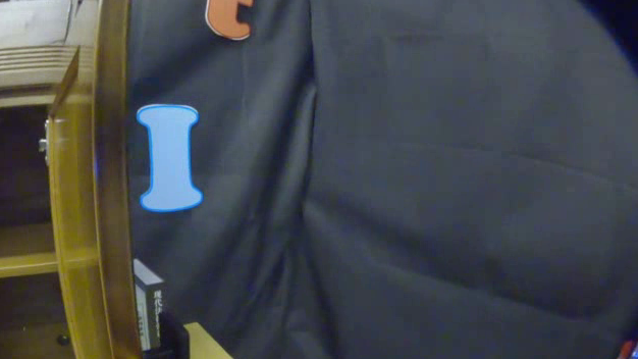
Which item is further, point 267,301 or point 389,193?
point 267,301

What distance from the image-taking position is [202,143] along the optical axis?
83.5 cm

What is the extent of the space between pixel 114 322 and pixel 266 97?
36.04 inches

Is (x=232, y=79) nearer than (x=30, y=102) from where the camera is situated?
No

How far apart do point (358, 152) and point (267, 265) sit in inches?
18.80

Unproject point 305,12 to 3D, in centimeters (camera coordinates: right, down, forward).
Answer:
(1.7, -65.6, 101.6)

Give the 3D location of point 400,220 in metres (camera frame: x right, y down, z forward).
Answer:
(0.205, 0.104, 0.794)

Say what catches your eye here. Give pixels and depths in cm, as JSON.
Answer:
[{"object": "black cloth wall", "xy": [437, 221], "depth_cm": 73.1}]

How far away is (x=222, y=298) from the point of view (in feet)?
2.98

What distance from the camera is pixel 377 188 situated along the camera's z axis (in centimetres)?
84.0

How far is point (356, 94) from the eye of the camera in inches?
35.09

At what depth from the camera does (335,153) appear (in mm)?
938

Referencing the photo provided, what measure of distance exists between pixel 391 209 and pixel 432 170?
154 mm

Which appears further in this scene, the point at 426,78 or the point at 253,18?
the point at 253,18

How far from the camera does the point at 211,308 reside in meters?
0.89

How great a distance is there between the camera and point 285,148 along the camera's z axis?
0.98 meters

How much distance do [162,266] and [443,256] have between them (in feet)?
2.39

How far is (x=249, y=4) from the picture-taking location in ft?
3.06
